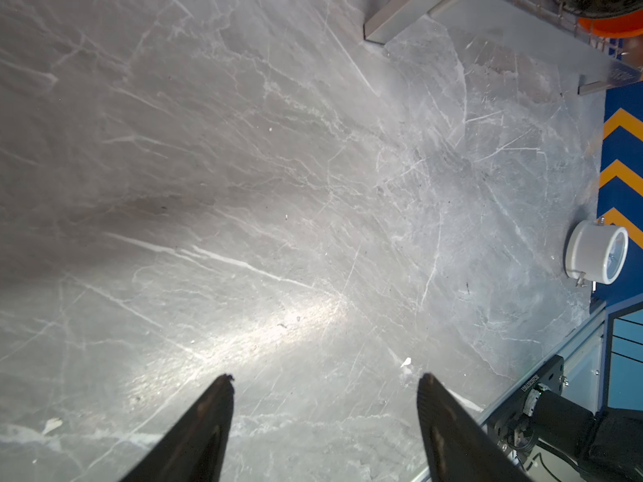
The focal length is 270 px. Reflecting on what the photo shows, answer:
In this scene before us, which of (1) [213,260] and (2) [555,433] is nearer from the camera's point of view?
(1) [213,260]

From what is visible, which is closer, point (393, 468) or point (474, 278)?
point (393, 468)

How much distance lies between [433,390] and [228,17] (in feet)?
0.637

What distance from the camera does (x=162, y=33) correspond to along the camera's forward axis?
0.137 metres

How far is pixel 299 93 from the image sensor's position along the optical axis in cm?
17.5

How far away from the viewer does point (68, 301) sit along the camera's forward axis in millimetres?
133

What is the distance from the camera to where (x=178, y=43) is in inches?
5.55

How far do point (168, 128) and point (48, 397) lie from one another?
136 mm

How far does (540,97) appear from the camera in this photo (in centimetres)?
32.3

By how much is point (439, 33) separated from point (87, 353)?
0.325m

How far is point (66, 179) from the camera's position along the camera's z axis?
0.127 meters

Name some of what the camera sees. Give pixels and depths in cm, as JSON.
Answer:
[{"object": "white alarm clock", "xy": [597, 252], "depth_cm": 37.4}]

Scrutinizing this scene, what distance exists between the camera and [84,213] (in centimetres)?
13.2

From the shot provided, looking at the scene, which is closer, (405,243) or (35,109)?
(35,109)

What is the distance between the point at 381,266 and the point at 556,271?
35.4cm

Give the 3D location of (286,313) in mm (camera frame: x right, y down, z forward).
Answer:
(-24, 47, 190)

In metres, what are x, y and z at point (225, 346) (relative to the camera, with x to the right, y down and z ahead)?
(-0.060, 0.062, 0.172)

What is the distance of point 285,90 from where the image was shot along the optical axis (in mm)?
171
